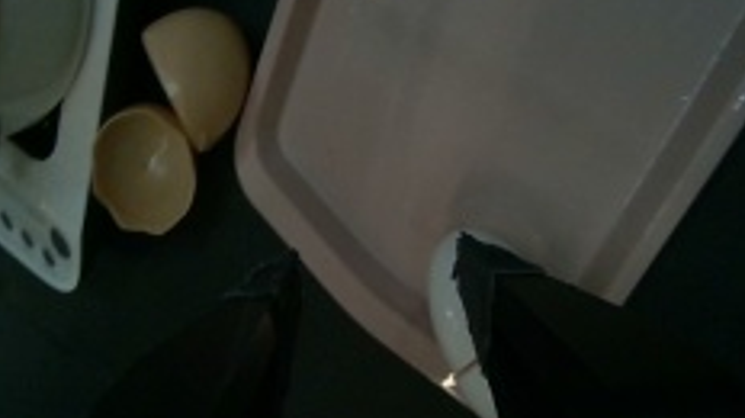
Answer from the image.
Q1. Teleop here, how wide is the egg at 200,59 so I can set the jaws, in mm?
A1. Around 33 mm.

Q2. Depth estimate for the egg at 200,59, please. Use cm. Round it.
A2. Around 18 cm.

